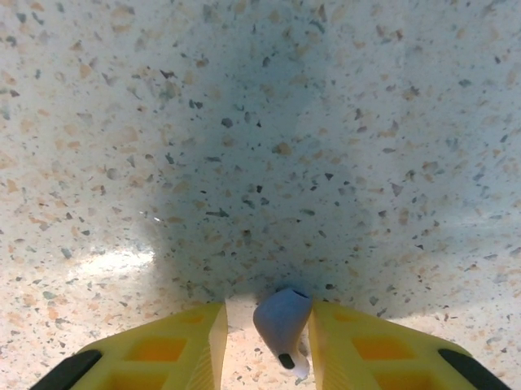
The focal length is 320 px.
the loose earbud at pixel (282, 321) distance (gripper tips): 0.009 metres
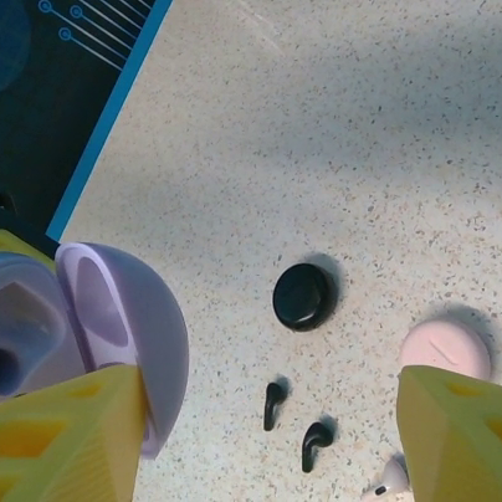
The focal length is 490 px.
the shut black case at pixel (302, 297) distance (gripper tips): 0.251 metres
